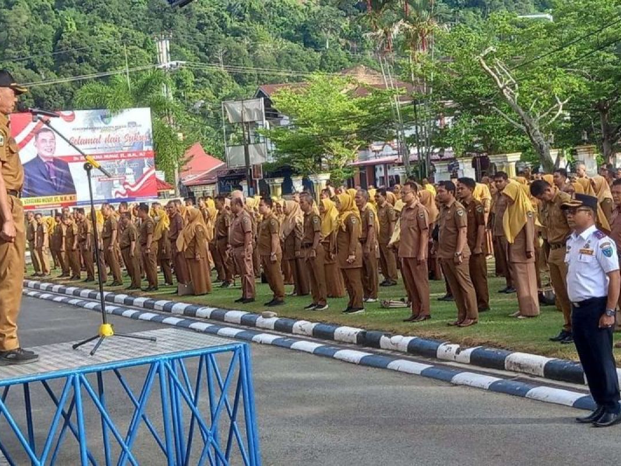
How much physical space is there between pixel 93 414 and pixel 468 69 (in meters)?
29.2

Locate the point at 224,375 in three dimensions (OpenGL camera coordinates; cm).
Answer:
(-96, -158, -1028)

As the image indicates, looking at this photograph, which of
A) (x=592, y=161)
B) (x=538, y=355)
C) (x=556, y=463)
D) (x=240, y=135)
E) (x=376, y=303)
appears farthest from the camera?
(x=240, y=135)

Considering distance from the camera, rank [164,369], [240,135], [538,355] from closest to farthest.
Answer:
1. [164,369]
2. [538,355]
3. [240,135]

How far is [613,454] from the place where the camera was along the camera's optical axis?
20.9ft

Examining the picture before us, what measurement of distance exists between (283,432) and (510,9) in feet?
242

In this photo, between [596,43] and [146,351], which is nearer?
[146,351]

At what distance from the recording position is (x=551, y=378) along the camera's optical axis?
8.99 m

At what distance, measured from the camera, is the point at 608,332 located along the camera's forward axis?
727 cm

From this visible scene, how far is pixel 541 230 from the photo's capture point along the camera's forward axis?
42.1 ft

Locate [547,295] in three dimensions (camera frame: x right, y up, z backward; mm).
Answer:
(3328, -879, -13097)

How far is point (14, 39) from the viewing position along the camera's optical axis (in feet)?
247

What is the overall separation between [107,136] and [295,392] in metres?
23.1

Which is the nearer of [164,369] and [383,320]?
[164,369]

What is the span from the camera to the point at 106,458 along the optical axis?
5755 mm

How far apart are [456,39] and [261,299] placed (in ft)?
68.8

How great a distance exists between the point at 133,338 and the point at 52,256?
28.7m

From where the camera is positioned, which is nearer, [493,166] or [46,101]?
[493,166]

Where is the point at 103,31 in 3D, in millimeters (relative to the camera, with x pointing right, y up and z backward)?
(-16868, 16465, -75572)

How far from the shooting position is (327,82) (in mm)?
52333

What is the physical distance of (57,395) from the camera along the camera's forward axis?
32.5 ft

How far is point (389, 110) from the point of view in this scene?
46313 millimetres

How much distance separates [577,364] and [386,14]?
40.7 m
